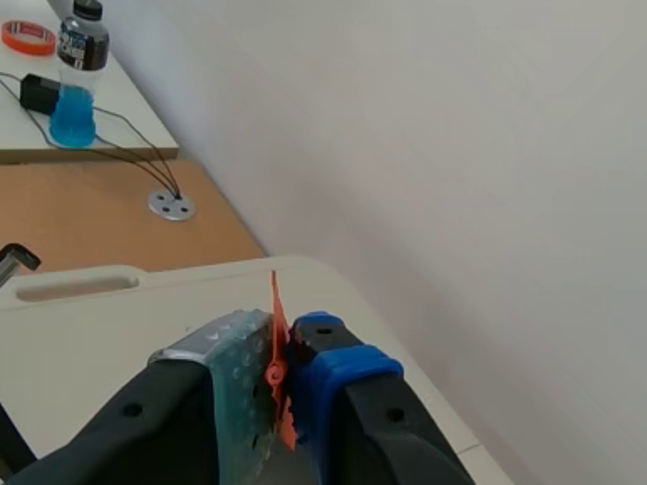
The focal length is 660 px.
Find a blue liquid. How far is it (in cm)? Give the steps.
Location: (74, 111)
Edge pixels: (72, 86), (72, 146)
Size in the image = 146 - 86 = 60 px
Actual size ≈ 9.1 cm
Distance from the camera = focal length × actual size / size in the image = 660 × 9.1 / 60 = 100.1 cm
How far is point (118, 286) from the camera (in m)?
0.590
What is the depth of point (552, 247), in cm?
67.1
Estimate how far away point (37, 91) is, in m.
1.035
